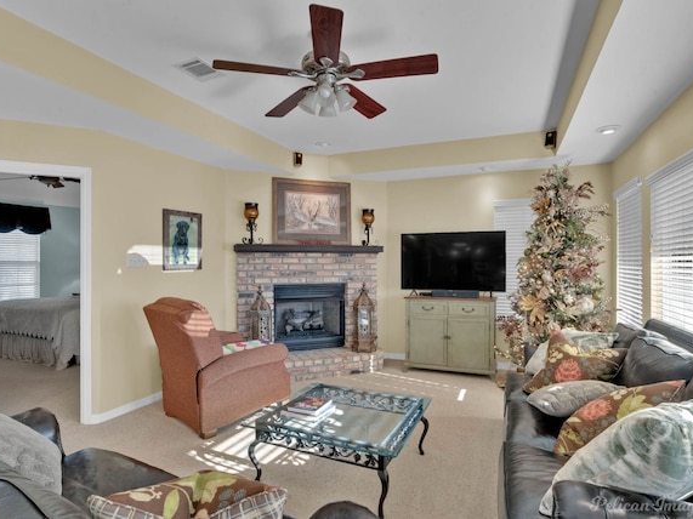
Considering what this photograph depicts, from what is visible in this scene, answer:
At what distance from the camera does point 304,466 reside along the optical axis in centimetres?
268

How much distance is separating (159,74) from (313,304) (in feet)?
11.1

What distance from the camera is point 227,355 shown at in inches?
127

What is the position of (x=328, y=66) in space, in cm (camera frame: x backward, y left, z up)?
(-240, 11, 114)

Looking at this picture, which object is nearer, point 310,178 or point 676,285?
point 676,285

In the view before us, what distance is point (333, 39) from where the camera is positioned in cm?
217

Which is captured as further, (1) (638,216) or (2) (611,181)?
(2) (611,181)

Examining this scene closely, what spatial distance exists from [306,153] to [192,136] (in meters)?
1.86

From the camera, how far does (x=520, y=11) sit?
7.45 ft

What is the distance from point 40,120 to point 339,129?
258cm

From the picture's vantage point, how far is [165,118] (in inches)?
128

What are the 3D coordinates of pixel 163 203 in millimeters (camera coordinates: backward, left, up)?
(-4071, 1845, 568)

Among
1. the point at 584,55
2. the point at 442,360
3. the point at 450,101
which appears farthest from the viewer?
the point at 442,360

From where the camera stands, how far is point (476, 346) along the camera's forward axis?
4806mm

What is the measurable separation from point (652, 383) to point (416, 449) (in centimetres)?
157

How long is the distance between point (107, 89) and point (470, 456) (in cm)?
355

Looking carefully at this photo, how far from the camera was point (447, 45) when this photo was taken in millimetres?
2637

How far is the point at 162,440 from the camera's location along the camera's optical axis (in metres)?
3.05

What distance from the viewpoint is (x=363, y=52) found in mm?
2740

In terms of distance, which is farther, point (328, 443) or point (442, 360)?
point (442, 360)

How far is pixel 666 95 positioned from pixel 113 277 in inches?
174

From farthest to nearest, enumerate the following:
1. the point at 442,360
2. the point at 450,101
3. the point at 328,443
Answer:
the point at 442,360 → the point at 450,101 → the point at 328,443

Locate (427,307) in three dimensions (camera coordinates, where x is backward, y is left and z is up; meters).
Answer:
(-5.02, -0.99, -0.58)
